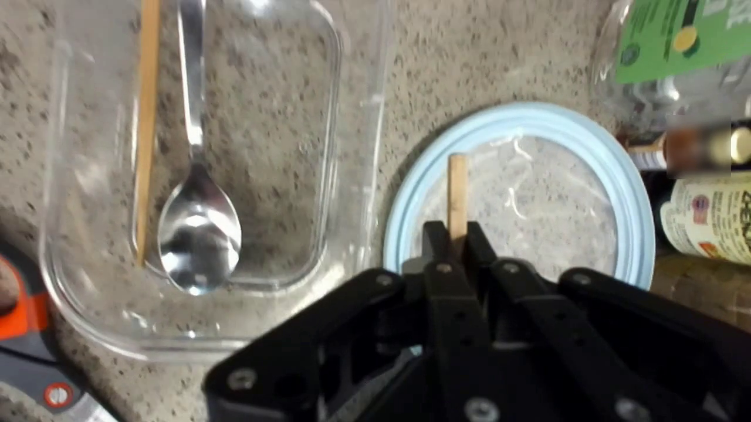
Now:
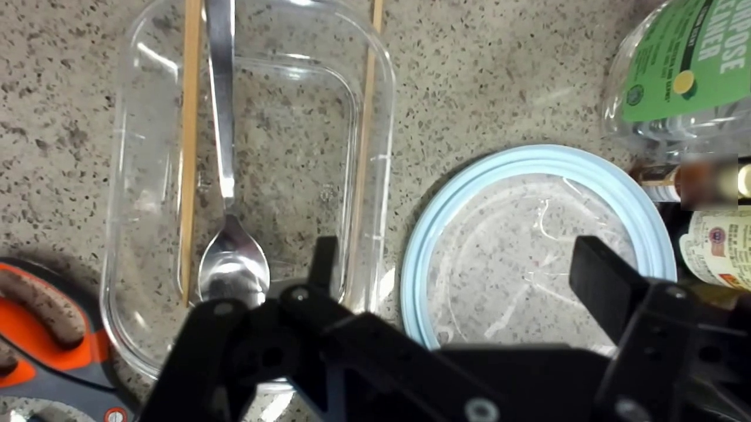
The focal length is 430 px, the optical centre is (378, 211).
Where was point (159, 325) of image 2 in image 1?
[110, 289]
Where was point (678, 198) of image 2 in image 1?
[664, 165]
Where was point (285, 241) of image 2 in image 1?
[258, 196]
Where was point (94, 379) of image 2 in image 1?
[31, 350]
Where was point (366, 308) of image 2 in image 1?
[349, 274]
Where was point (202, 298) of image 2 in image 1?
[162, 257]
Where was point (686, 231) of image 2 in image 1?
[668, 199]
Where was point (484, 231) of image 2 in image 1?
[471, 194]
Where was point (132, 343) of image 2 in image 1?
[82, 307]
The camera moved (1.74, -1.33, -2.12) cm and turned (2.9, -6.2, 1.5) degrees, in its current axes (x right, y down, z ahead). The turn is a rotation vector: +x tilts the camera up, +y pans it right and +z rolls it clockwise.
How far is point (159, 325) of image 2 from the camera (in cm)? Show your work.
Same point in image 1: (110, 289)
Lens distortion: small
Corrected for the turn = (110, 289) rotated by (-2.9, 6.2, -1.5) degrees = (171, 313)
Shift in x = 171 - 159 = 12 px
Pixels from centre = 171 - 378 = -207 px
Depth = (focal length × move right - pixels from centre × move ahead) / shift = (430 × 1.74 - (-207) × (-2.12)) / 12 = (748.2 - 438.84) / 12 = 309.36 / 12 = 25.8 cm
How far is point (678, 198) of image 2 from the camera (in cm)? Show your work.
Same point in image 1: (664, 165)
Lens distortion: small
Corrected for the turn = (664, 165) rotated by (-2.9, 6.2, -1.5) degrees = (734, 175)
Shift in x = 734 - 678 = 56 px
Pixels from centre = 734 - 378 = 356 px
Depth = (focal length × move right - pixels from centre × move ahead) / shift = (430 × 1.74 - 356 × (-2.12)) / 56 = (748.2 - (-754.72)) / 56 = 1502.92 / 56 = 26.8 cm
